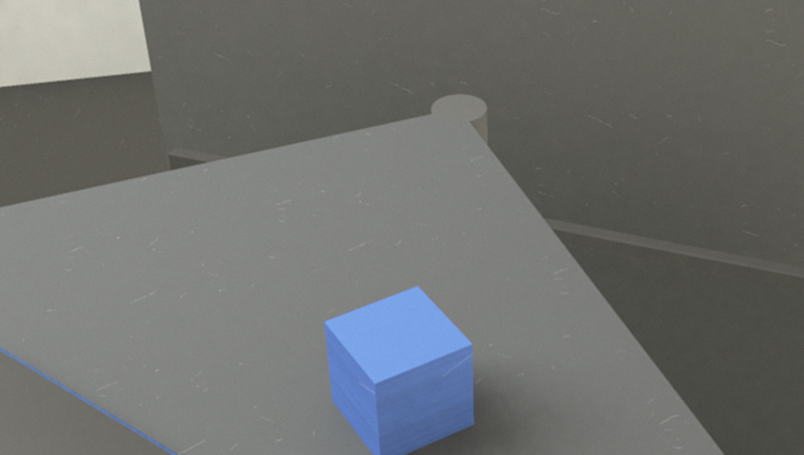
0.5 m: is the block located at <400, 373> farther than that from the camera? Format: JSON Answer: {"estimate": false}
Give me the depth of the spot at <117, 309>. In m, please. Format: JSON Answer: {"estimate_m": 0.400}
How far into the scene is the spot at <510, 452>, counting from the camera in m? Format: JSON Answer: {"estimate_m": 0.343}
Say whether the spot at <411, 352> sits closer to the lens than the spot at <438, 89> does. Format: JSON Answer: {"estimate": true}
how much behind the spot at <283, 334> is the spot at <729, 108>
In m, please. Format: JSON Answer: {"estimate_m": 0.430}
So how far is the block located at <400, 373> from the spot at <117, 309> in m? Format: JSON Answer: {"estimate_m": 0.113}
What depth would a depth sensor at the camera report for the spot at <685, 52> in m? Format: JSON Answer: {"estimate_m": 0.807}
